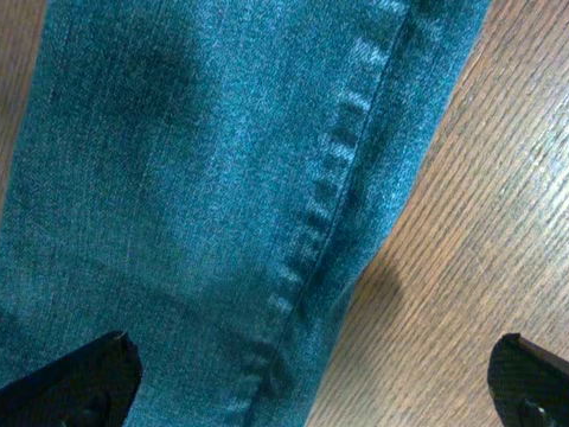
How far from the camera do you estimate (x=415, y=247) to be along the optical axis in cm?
12.6

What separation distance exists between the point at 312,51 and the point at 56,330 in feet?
0.452

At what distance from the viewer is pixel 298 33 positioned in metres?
0.116

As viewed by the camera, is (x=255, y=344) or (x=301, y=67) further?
(x=255, y=344)

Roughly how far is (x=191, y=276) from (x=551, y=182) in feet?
0.405

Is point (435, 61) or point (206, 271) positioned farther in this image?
point (206, 271)

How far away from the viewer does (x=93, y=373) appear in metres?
0.081

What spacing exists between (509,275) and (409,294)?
0.107 feet

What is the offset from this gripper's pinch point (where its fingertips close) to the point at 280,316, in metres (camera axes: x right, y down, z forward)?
(-0.008, 0.002, 0.042)

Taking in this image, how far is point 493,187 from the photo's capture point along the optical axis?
116 millimetres

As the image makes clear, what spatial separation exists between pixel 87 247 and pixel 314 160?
0.087 meters

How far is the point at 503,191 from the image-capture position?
11.5 cm

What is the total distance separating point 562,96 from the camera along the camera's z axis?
10.6 centimetres

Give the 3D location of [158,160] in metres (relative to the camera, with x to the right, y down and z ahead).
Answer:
(-0.041, -0.017, 0.130)

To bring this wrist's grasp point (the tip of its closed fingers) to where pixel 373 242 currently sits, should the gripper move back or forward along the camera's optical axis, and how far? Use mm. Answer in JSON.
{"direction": "forward", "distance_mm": 26}

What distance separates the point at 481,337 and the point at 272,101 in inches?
4.14

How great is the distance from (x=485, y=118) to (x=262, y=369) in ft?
0.375

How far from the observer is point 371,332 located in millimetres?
136

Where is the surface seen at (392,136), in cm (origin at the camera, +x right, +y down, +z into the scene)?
(3.2, -2.3, 11.2)

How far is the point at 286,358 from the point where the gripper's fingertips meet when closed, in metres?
0.047

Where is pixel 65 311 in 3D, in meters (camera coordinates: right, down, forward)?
(-0.082, 0.037, 0.150)

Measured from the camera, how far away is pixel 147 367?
15.2 centimetres

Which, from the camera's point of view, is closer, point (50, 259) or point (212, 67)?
point (212, 67)

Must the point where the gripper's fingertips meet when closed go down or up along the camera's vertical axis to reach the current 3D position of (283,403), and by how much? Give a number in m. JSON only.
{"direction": "down", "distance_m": 0.036}

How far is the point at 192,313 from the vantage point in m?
0.146
